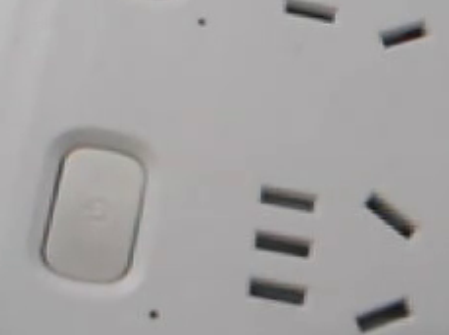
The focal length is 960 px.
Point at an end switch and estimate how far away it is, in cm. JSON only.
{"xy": [95, 214], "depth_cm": 12.3}
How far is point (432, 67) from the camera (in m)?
0.14
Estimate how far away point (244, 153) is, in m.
0.13
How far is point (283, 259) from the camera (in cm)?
12.5
